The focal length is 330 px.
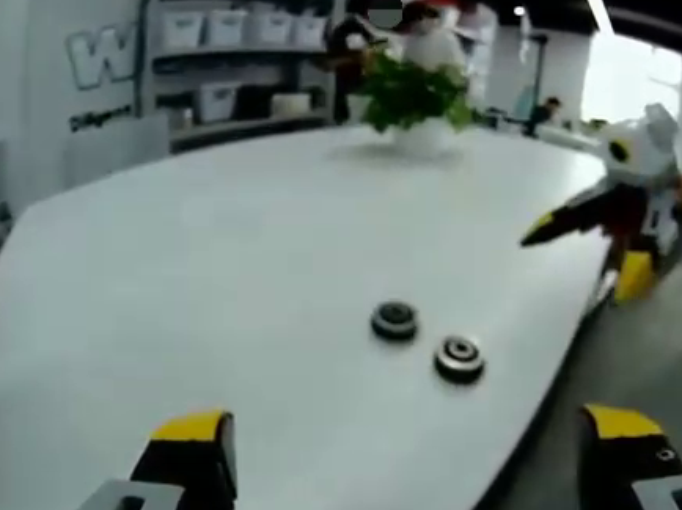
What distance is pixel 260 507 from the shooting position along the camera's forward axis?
160 mm

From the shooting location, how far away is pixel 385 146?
1.079 meters

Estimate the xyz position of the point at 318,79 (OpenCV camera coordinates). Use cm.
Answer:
(-27.0, -165.1, 285.3)

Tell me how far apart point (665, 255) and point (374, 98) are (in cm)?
83.3

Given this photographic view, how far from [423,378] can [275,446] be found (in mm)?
128

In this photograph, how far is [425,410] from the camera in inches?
8.86

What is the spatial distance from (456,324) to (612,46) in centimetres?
558.4

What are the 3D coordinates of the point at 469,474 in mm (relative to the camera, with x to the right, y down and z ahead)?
(78, 146, 174)

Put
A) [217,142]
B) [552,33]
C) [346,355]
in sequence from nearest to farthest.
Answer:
[346,355]
[217,142]
[552,33]

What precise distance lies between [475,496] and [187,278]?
373 mm

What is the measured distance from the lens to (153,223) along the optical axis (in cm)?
53.6

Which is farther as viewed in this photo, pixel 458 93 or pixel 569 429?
pixel 458 93

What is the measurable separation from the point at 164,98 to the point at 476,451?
2.784 meters

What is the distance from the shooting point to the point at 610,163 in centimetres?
23.4

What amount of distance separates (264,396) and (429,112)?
0.833 meters

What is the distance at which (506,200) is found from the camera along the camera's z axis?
2.095 ft

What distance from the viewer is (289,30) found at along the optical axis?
198.8 centimetres

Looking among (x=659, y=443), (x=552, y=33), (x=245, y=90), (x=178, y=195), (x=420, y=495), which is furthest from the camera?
(x=552, y=33)

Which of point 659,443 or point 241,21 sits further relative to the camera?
point 241,21

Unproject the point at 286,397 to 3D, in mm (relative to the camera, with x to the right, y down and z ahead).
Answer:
(-45, 109, 240)

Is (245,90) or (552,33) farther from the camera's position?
(552,33)

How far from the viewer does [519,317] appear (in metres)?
0.311

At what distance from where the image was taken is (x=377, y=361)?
0.891ft
